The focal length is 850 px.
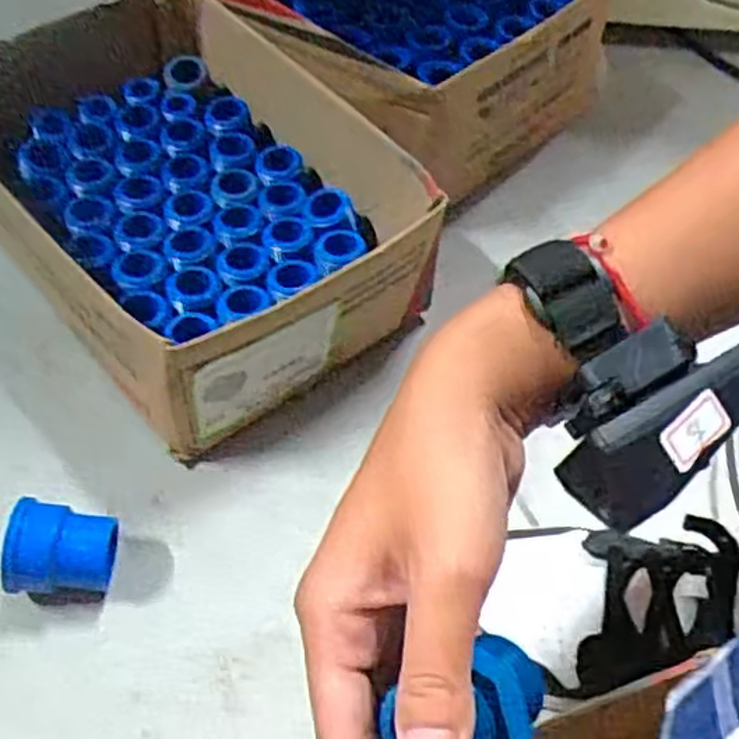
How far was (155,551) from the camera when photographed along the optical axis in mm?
467

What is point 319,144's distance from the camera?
0.588 metres

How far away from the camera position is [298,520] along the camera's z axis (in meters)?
0.479

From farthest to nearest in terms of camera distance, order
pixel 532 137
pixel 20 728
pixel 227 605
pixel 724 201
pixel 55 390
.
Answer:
pixel 532 137 > pixel 55 390 > pixel 227 605 > pixel 20 728 > pixel 724 201

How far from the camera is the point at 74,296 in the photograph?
469 mm

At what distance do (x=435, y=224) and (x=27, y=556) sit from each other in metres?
0.284

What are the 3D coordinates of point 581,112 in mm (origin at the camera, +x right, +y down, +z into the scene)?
(170, -206, 684)

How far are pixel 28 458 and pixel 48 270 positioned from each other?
11.2 centimetres

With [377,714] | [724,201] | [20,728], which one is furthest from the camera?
[20,728]

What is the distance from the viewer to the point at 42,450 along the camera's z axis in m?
0.502

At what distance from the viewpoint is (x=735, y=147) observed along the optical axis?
11.43 inches

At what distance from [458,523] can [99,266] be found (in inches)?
13.89

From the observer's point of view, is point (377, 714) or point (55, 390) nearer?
point (377, 714)

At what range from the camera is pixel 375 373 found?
55.0 centimetres

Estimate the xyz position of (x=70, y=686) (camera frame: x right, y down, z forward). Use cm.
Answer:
(-14.9, 15.9, 42.0)

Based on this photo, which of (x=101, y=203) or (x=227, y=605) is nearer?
(x=227, y=605)

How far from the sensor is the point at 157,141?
1.916 feet

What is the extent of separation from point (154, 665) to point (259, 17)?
16.83 inches

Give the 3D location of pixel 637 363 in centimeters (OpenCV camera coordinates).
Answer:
(8.0, -0.2, 25.1)

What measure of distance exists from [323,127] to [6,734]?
408 mm

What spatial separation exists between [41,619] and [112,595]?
0.037 metres

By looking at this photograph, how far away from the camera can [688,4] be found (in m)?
0.713

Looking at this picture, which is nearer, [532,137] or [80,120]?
[80,120]
